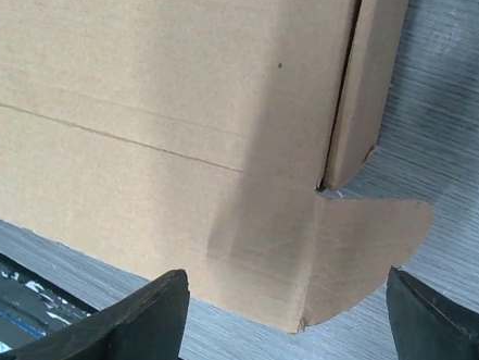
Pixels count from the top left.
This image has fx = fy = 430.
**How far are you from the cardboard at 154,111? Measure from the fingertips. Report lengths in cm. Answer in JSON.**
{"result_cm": 7.4}

